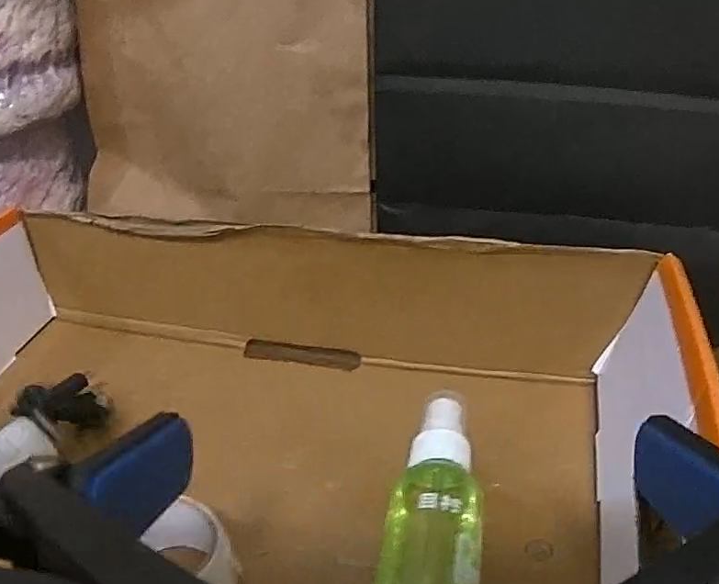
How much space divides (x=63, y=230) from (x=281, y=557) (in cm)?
20.8

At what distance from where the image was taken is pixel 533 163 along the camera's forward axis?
305mm

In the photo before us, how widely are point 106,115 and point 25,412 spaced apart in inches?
9.31

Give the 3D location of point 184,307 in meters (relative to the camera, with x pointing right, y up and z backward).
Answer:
(-0.090, -0.008, -0.341)

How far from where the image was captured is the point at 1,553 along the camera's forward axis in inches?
3.17

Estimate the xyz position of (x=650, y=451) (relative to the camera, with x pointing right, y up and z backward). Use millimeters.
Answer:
(56, -32, -123)

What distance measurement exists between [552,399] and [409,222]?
0.364ft

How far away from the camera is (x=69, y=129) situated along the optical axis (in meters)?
0.442

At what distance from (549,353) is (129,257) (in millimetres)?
211

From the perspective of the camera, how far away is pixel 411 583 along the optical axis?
18.5 cm

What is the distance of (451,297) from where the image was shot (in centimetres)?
29.7

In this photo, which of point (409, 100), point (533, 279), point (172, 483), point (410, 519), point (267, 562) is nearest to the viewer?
point (172, 483)

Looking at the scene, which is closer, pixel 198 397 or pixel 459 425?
pixel 459 425

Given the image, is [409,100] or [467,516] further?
[409,100]

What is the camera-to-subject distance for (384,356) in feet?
1.058

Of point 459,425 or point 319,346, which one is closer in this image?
point 459,425

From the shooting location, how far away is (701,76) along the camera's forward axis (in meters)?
0.263

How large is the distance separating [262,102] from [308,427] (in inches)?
7.16

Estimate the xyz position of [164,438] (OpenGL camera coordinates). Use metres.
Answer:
(-0.037, -0.028, -0.123)

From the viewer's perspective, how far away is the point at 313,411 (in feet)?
0.981

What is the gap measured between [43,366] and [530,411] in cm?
24.5

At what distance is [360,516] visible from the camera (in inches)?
9.71

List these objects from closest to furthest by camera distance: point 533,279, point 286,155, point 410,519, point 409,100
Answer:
point 410,519, point 533,279, point 409,100, point 286,155
